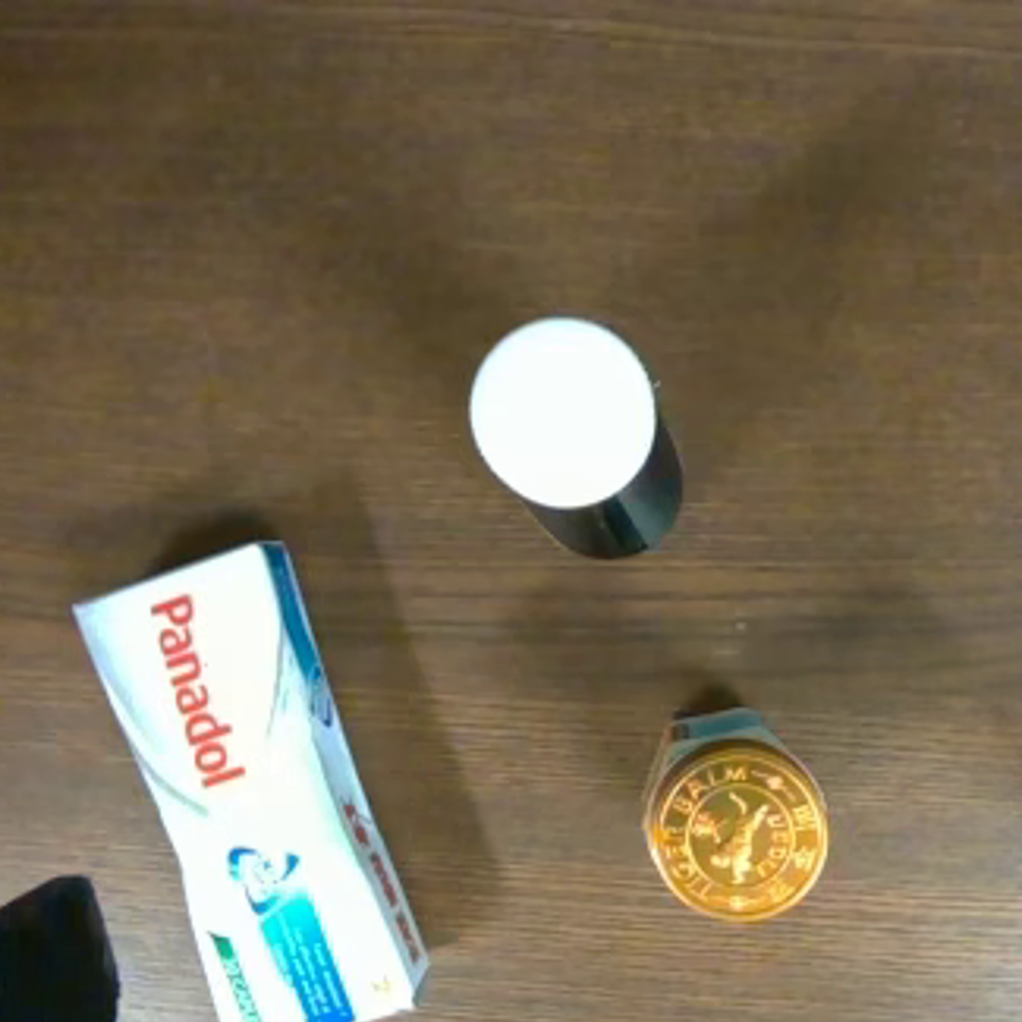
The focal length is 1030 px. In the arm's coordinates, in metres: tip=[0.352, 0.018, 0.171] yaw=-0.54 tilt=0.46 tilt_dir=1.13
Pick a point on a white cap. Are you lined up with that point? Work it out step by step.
White cap: at (564, 410)
Where the gripper would land: (641, 694)
Gap right in the image: about -0.011 m
Gap up in the image: about 0.060 m
Image right, in the arm's axes = (cos(yaw), sin(yaw)) = (cos(-0.54), sin(-0.54)) = (0.858, -0.514)
Image up, in the arm's axes = (-sin(yaw), cos(yaw)) = (0.514, 0.858)
Move = gap right * image right + gap up * image up = -0.011 * (0.858, -0.514) + 0.060 * (0.514, 0.858) = (0.021, 0.057) m
New position = tip + move = (0.352, 0.018) + (0.021, 0.057) = (0.373, 0.075) m
Distance to move = sqrt(0.021^2 + 0.057^2) = 0.061 m
Lined up (within 0.02 m)? 0.061 >= 0.02, so no
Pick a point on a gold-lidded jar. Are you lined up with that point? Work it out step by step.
Gold-lidded jar: at (731, 800)
Where the gripper would land: (641, 694)
Gap right in the image: about 0.021 m
Gap up in the image: about -0.015 m
Image right, in the arm's axes = (cos(yaw), sin(yaw)) = (cos(-0.54), sin(-0.54)) = (0.858, -0.514)
Image up, in the arm's axes = (-sin(yaw), cos(yaw)) = (0.514, 0.858)
Move = gap right * image right + gap up * image up = 0.021 * (0.858, -0.514) + (-0.015) * (0.514, 0.858) = (0.010, -0.024) m
New position = tip + move = (0.352, 0.018) + (0.010, -0.024) = (0.362, -0.006) m
Distance to move = sqrt(0.010^2 + (-0.024)^2) = 0.026 m
Lined up (within 0.02 m)? 0.026 >= 0.02, so no
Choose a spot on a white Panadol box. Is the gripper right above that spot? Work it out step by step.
White Panadol box: at (202, 646)
Where the gripper would land: (641, 694)
Gap right in the image: about -0.106 m
Gap up in the image: about 0.014 m
Image right, in the arm's axes = (cos(yaw), sin(yaw)) = (cos(-0.54), sin(-0.54)) = (0.858, -0.514)
Image up, in the arm's axes = (-sin(yaw), cos(yaw)) = (0.514, 0.858)
Move = gap right * image right + gap up * image up = -0.106 * (0.858, -0.514) + 0.014 * (0.514, 0.858) = (-0.084, 0.066) m
New position = tip + move = (0.352, 0.018) + (-0.084, 0.066) = (0.268, 0.084) m
Distance to move = sqrt((-0.084)^2 + 0.066^2) = 0.107 m
Lined up (within 0.02 m)? 0.107 >= 0.02, so no
